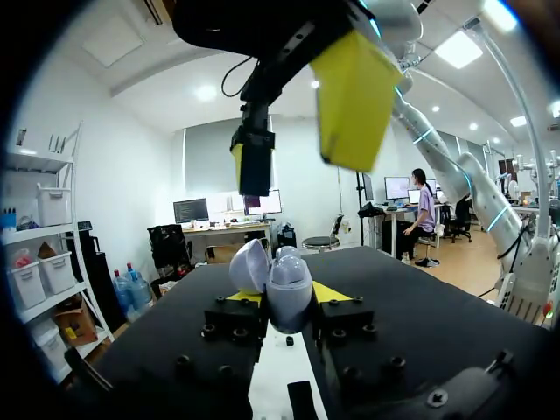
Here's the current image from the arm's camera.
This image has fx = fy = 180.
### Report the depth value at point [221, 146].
Roughly 276.9 cm

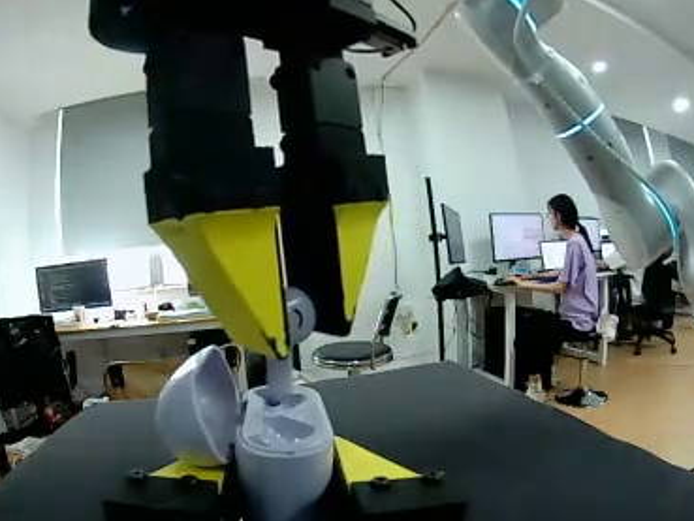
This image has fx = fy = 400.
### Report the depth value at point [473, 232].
Roughly 300.3 cm

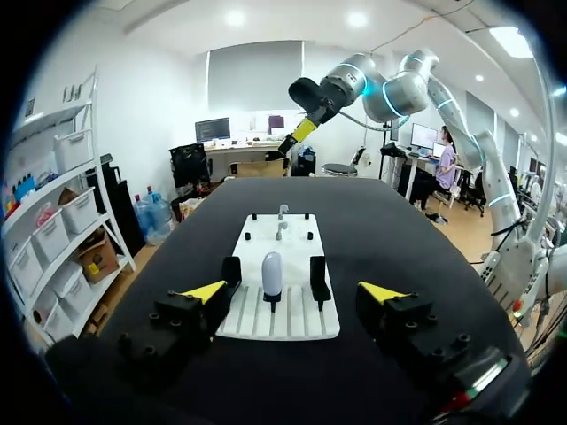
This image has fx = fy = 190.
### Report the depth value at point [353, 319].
Roughly 20.0 cm

